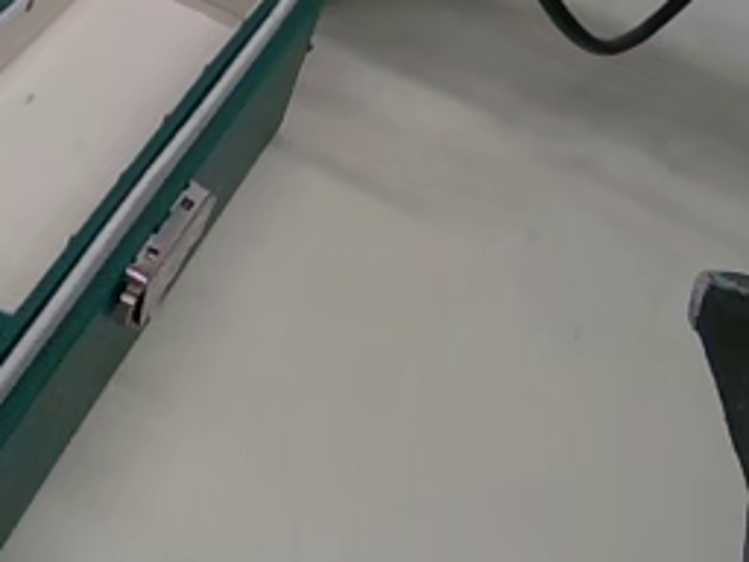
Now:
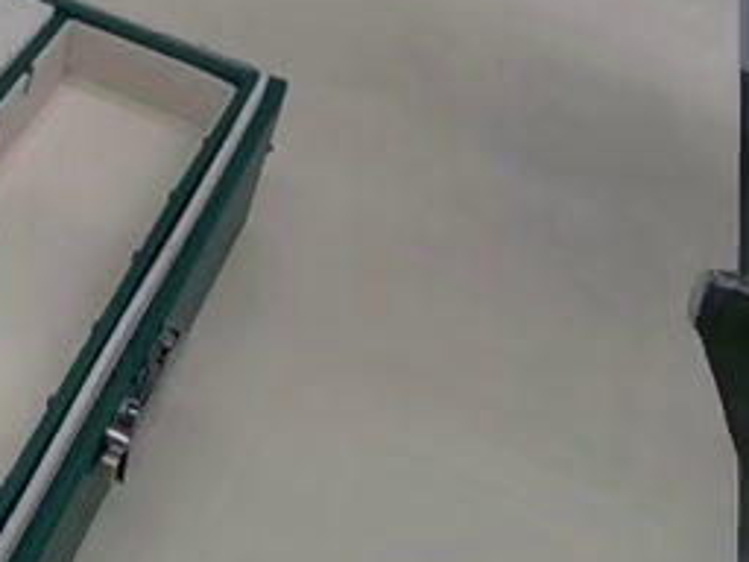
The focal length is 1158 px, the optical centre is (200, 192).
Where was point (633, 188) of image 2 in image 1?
[673, 126]
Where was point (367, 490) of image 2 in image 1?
[380, 379]
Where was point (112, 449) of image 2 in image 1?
[130, 289]
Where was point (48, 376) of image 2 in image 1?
[71, 218]
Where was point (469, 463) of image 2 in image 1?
[485, 364]
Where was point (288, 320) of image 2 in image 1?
[315, 218]
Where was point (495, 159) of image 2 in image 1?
[536, 87]
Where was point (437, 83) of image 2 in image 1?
[483, 13]
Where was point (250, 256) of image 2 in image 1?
[283, 156]
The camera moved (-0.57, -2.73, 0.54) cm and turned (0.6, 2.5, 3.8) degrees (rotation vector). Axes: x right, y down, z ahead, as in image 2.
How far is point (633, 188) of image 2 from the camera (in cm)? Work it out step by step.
Same point in image 1: (673, 126)
Lens distortion: small
Without the rotation = (673, 126) rotated by (-0.6, -2.5, -3.8) degrees = (610, 110)
Shift in y = 110 - 188 = -78 px
Pixels from centre = 110 - 192 = -82 px
Depth = (focal length * move down - pixels from centre * move ahead) / shift = (1158 * (-2.73) - (-82) * 0.54) / (-78) = (-3161.34 - (-44.28)) / (-78) = -3117.06 / (-78) = 40.0 cm
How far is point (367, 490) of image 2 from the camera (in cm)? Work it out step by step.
Same point in image 1: (380, 379)
Lens distortion: small
Without the rotation = (380, 379) rotated by (-0.6, -2.5, -3.8) degrees = (341, 380)
Shift in y = 380 - 490 = -110 px
Pixels from centre = 380 - 192 = 188 px
Depth = (focal length * move down - pixels from centre * move ahead) / shift = (1158 * (-2.73) - 188 * 0.54) / (-110) = (-3161.34 - 101.52) / (-110) = -3262.86 / (-110) = 29.7 cm
